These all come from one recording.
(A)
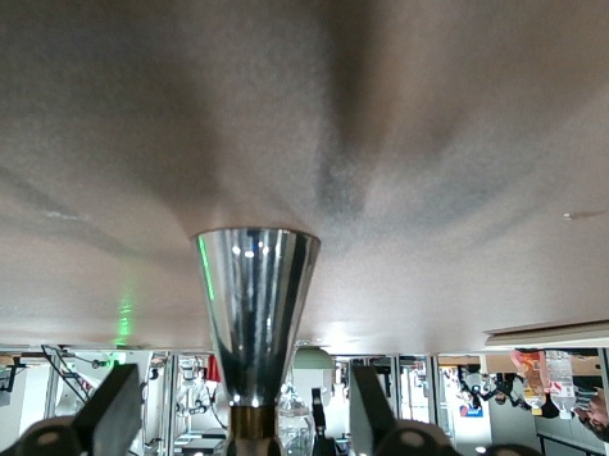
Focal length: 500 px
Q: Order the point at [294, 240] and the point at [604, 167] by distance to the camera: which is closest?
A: The point at [604, 167]
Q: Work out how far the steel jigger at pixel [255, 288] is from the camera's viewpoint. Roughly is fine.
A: 14 centimetres
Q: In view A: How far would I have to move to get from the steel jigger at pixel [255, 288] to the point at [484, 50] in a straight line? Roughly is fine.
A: 9 centimetres
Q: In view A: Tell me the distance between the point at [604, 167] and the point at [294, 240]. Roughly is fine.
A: 7 centimetres
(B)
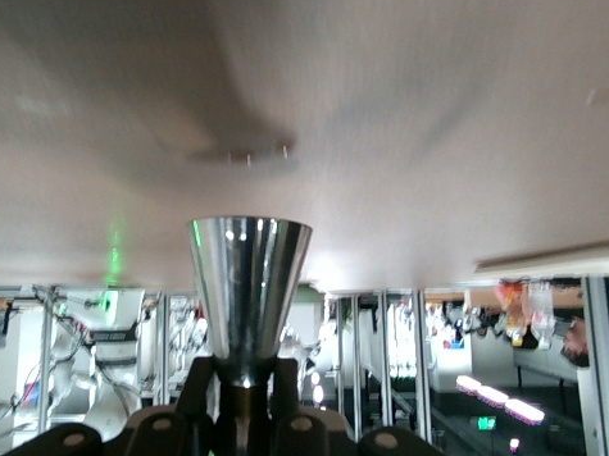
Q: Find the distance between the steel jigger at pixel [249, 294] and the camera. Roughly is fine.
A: 14 centimetres
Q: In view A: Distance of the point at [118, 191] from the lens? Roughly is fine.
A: 11 centimetres
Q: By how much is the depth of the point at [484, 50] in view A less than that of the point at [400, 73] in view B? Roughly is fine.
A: 4 centimetres
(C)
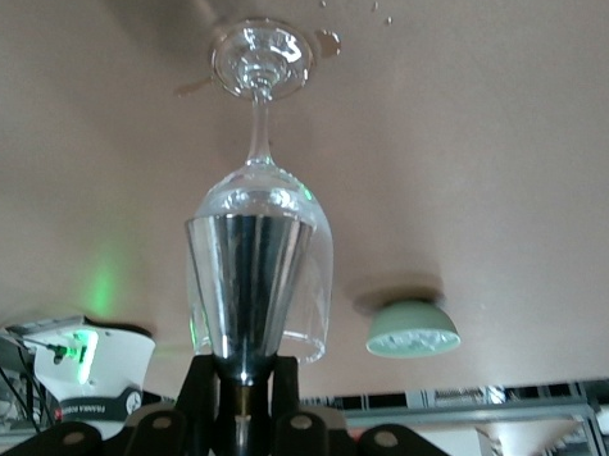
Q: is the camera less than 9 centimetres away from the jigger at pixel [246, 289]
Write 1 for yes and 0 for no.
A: 0
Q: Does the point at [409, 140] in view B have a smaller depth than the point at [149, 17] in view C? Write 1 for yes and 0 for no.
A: 1
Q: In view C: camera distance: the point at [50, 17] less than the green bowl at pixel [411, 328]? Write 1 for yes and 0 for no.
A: 1
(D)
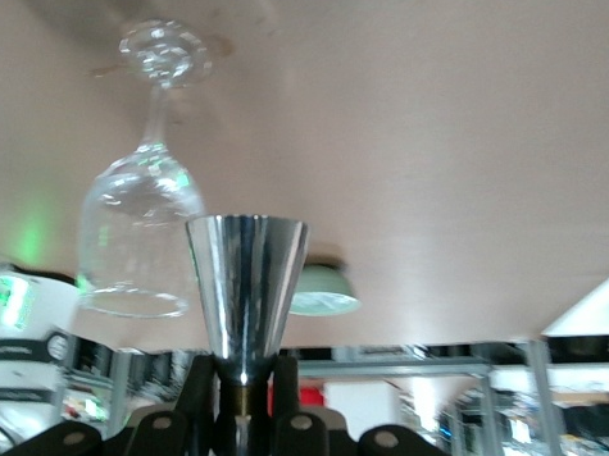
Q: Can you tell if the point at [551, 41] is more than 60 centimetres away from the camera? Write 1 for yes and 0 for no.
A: 0
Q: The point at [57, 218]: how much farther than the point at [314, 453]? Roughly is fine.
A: 53 centimetres
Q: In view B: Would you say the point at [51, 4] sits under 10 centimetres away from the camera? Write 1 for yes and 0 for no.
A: 1
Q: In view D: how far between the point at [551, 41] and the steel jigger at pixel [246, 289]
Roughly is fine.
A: 34 centimetres
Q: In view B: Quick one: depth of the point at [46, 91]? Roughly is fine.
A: 10 centimetres
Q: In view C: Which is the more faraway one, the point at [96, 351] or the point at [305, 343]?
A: The point at [96, 351]
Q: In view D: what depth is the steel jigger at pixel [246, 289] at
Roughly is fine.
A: 14 centimetres
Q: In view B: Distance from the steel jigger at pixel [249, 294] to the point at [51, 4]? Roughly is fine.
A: 9 centimetres
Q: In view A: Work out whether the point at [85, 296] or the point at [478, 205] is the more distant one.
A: The point at [85, 296]
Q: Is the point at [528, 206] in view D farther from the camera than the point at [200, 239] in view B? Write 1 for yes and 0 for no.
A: 1
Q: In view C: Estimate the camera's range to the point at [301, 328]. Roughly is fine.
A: 24 centimetres
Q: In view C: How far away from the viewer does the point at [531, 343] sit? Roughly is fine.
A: 95 centimetres
